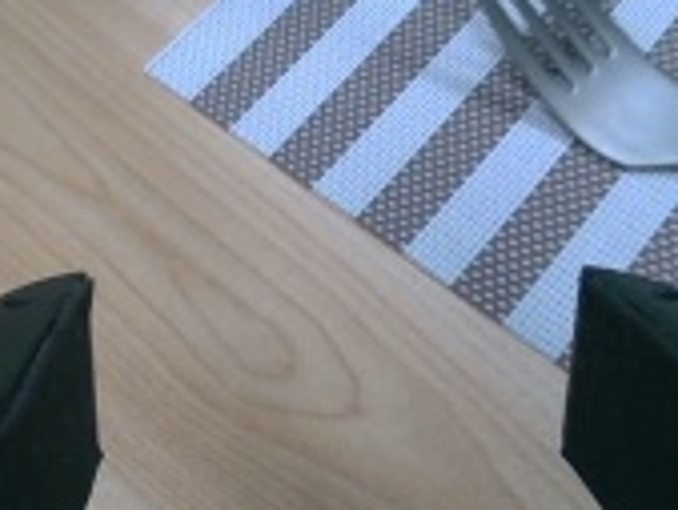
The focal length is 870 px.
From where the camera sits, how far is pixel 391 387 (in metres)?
0.156

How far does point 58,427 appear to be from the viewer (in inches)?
3.21

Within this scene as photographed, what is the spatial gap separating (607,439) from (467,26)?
12.0 centimetres

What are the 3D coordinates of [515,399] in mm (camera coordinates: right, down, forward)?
(30, 25, 154)

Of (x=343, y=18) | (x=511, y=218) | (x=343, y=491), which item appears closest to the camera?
(x=343, y=491)

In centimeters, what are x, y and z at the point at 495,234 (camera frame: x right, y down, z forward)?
(2.9, -0.4, 16.8)

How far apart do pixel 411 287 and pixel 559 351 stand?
29 millimetres

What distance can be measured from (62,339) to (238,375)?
0.076 meters

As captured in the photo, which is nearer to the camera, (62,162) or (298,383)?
(298,383)

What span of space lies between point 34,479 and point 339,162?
11.3cm

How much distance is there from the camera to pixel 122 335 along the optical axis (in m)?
0.162

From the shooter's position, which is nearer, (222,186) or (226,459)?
(226,459)

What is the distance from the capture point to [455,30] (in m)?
0.190

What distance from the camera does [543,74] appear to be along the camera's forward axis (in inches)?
7.06

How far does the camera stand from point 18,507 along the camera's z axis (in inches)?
2.73

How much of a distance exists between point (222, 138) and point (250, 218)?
0.79 inches

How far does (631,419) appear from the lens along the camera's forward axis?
0.284 feet

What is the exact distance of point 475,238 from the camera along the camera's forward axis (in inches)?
6.62

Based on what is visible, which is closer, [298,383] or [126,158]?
[298,383]

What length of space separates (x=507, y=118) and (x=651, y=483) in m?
0.108

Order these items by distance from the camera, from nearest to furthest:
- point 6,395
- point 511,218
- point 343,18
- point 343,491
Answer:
point 6,395
point 343,491
point 511,218
point 343,18

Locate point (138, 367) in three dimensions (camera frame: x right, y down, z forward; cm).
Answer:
(-3.8, 2.1, 15.9)

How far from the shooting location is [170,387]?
15.7 centimetres
